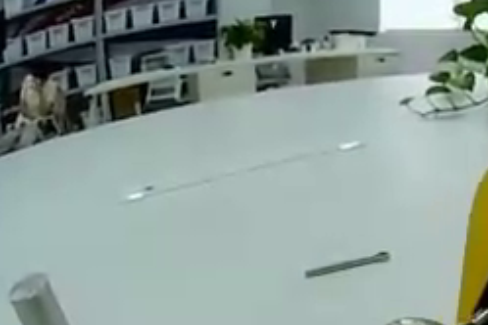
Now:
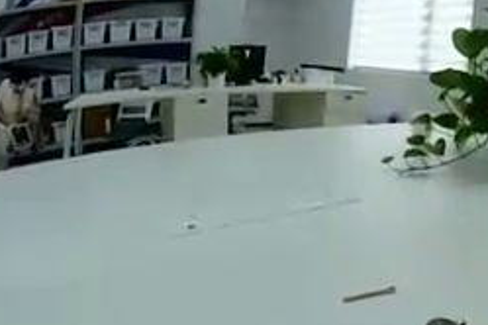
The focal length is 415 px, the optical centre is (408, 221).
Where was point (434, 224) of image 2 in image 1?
[458, 168]
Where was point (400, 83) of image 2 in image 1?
[436, 43]
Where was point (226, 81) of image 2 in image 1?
[253, 52]
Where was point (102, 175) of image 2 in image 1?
[92, 145]
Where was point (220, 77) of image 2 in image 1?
[246, 48]
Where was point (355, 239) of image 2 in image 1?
[348, 190]
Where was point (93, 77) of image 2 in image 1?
[118, 63]
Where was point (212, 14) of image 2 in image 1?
out of view
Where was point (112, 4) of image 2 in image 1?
out of view
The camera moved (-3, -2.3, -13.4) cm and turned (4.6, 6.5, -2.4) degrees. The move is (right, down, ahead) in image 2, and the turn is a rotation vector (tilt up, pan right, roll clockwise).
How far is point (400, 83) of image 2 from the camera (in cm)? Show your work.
Same point in image 1: (436, 43)
Lens distortion: too large to triangulate
Estimated depth ≈ 368.2 cm
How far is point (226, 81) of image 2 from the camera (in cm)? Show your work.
Same point in image 1: (253, 52)
Lens distortion: too large to triangulate
Estimated depth ≈ 318.6 cm
